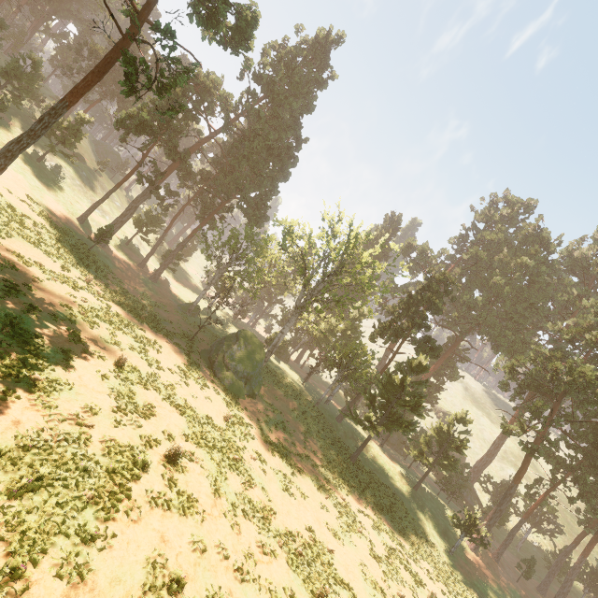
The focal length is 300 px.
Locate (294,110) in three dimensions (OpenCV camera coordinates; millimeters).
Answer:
(-577, -25857, 41062)

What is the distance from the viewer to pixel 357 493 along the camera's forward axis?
92.0ft

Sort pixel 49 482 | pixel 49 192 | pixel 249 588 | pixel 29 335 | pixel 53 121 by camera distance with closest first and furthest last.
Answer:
1. pixel 49 482
2. pixel 249 588
3. pixel 29 335
4. pixel 53 121
5. pixel 49 192

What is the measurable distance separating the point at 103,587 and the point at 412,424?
29272mm

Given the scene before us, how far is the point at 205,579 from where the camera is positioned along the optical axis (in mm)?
9797

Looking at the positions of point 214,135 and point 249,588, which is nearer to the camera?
point 249,588

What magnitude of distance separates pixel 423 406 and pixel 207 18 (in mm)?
38245

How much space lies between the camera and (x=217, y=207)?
42.3 m

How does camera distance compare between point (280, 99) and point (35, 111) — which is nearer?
point (280, 99)

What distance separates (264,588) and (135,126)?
42613 millimetres

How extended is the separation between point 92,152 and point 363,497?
3275 inches

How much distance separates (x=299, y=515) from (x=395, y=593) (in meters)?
7.32

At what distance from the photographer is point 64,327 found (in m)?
16.1

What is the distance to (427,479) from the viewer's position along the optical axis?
159 feet

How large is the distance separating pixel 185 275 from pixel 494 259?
2399 inches

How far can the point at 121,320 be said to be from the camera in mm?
22344

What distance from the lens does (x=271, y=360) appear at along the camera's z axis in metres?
42.5

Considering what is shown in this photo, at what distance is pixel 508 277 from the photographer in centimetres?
5097

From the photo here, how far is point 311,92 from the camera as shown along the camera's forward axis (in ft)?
134

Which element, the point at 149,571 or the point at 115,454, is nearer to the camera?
the point at 149,571

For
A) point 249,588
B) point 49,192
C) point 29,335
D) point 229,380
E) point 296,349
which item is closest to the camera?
point 249,588

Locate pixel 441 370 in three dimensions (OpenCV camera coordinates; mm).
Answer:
(27045, 13567, 56750)

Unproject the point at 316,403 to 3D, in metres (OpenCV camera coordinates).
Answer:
(2.20, 13.28, 38.12)
